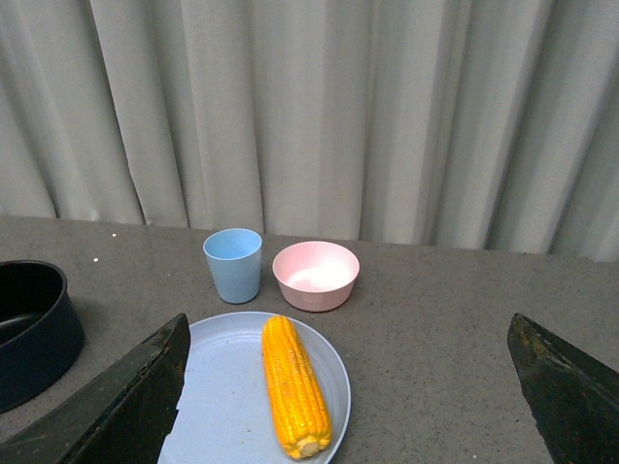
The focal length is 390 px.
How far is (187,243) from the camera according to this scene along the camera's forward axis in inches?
26.54

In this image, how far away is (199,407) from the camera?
0.391 meters

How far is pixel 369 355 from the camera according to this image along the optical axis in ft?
1.485

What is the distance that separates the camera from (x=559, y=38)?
1.722 feet

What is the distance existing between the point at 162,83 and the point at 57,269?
0.321m

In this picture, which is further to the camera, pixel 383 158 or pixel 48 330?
pixel 383 158

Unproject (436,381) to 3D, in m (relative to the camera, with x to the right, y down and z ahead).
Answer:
(0.140, 0.165, 0.420)

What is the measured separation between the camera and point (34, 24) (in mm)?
551

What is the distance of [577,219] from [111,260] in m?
0.776

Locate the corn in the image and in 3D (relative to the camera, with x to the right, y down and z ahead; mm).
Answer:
[294,388], at (-13, 145, 355)

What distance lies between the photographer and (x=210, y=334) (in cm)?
46.2

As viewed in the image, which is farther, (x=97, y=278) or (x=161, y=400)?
(x=97, y=278)

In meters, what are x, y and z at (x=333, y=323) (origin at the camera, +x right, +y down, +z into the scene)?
(0.032, 0.119, 0.501)

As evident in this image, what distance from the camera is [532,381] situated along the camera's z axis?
0.293ft

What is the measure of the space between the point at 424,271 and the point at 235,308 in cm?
29.3

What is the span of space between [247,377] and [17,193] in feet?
2.061

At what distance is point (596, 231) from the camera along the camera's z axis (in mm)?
618

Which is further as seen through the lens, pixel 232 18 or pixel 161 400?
pixel 232 18
